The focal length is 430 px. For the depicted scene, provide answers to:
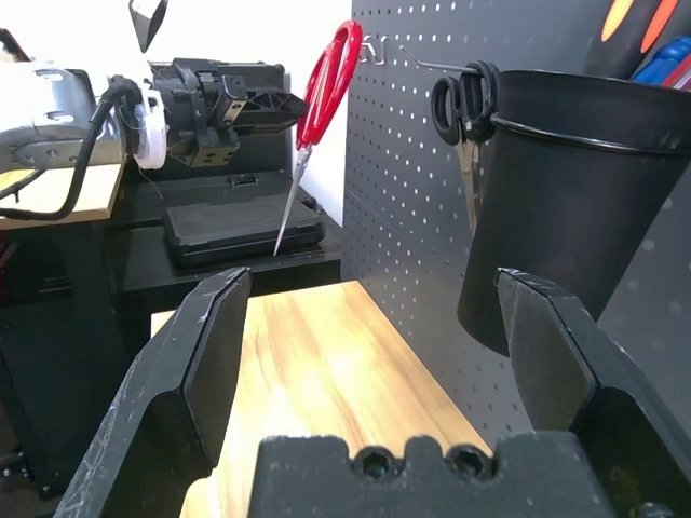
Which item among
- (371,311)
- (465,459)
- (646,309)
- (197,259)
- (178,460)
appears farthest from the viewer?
(197,259)

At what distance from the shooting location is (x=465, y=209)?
380 mm

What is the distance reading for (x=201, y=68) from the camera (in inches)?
10.66

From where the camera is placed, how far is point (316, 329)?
0.540 meters

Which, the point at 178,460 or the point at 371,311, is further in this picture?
the point at 371,311

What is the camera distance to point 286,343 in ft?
1.679

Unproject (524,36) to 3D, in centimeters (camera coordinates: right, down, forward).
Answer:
(12.4, -15.2, 29.4)

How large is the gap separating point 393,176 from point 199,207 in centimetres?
67.1

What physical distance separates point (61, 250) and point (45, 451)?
1.812 ft

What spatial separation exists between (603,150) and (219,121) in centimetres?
21.3

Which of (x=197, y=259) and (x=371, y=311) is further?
(x=197, y=259)

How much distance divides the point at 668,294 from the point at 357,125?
1.418ft

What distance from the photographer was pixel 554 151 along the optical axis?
0.159 meters

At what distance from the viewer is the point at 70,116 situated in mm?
225

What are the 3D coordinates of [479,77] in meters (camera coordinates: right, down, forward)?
(0.096, -0.126, 0.300)

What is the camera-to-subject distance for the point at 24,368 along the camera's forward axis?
0.754m

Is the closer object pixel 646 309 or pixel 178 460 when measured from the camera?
pixel 178 460

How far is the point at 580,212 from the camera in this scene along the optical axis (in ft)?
0.535

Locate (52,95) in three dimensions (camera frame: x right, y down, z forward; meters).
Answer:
(-0.152, -0.084, 0.222)

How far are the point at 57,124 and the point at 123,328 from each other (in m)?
0.514

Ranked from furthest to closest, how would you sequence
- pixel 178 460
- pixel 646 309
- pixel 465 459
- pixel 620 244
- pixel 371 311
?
1. pixel 371 311
2. pixel 646 309
3. pixel 620 244
4. pixel 178 460
5. pixel 465 459

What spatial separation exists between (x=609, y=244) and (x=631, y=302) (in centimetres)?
10.4

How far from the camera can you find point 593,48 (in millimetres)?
196
